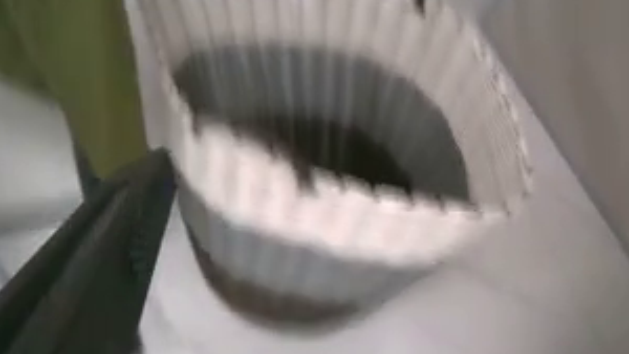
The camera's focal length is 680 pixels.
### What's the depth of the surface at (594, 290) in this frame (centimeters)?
121.9 cm

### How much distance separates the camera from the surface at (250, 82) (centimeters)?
106.6 cm

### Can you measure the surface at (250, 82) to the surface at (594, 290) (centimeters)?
72.6 cm

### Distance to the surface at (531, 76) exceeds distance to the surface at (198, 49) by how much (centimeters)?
45.0 cm

